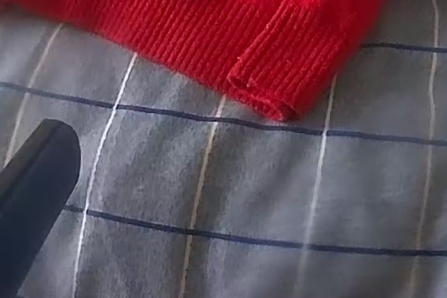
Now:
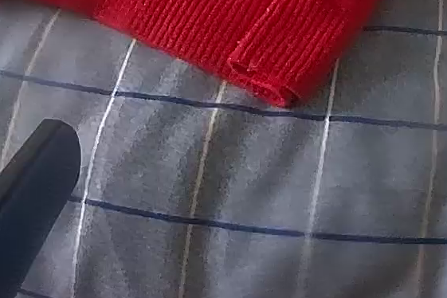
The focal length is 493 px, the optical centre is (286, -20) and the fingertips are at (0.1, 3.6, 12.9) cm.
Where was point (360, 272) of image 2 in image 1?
[355, 284]
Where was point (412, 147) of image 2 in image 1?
[407, 162]
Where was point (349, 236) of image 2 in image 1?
[345, 248]
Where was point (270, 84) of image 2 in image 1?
[269, 99]
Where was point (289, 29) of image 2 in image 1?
[288, 46]
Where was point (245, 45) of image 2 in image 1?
[245, 60]
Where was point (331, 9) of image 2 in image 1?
[329, 27]
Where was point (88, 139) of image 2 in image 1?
[90, 150]
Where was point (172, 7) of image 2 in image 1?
[173, 23]
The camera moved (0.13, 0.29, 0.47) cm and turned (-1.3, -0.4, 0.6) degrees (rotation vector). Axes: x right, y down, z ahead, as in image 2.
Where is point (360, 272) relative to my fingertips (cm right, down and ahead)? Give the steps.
Same point in image 1: (355, 284)
Lens distortion: too large to triangulate
Depth ≈ 16.1 cm
Right of the camera ≈ 2.8 cm
Down from the camera ≈ 11.1 cm
Offset = (right, down, depth) - fingertips = (2.8, 11.1, 16.1) - (0.1, 3.6, 12.9) = (2.7, 7.5, 3.2) cm
Is that point where the fingertips would close? no
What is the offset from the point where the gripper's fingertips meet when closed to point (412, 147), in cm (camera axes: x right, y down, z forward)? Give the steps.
Same point in image 1: (407, 162)
Lens distortion: too large to triangulate
Depth ≈ 20.0 cm
Right of the camera ≈ 5.5 cm
Down from the camera ≈ 7.3 cm
Offset = (right, down, depth) - fingertips = (5.5, 7.3, 20.0) - (0.1, 3.6, 12.9) = (5.4, 3.7, 7.1) cm
Is that point where the fingertips would close? no
